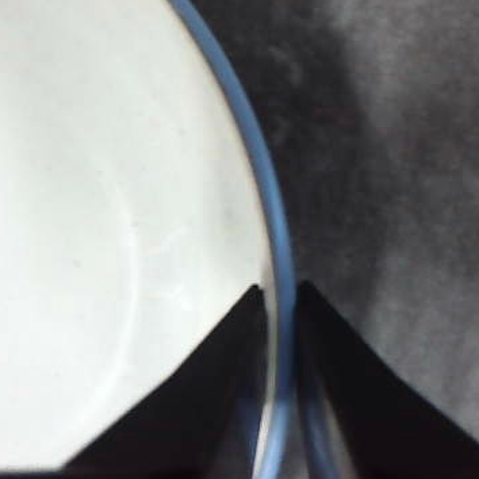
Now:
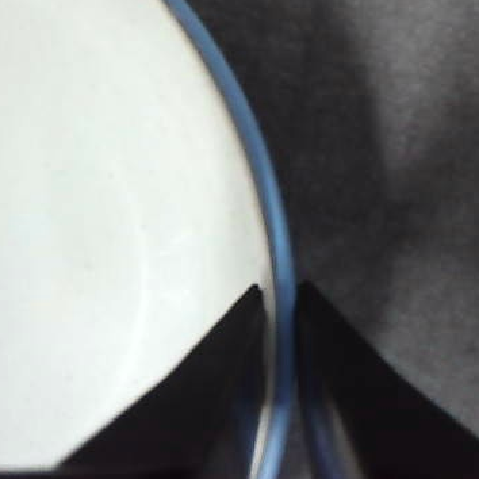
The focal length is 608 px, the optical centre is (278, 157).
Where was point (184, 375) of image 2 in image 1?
on the gripper
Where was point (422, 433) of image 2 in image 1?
on the gripper
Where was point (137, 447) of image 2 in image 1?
on the gripper
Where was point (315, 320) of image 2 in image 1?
on the gripper
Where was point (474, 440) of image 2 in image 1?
on the gripper
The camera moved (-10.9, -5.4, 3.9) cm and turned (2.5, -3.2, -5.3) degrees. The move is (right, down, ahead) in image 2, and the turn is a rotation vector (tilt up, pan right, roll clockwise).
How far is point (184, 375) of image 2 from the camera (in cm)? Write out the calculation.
In image 1: it moves with the camera, so can't triangulate
Estimated depth ≈ 8.6 cm
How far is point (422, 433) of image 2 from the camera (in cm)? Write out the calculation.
In image 1: it moves with the camera, so can't triangulate
Estimated depth ≈ 7.2 cm
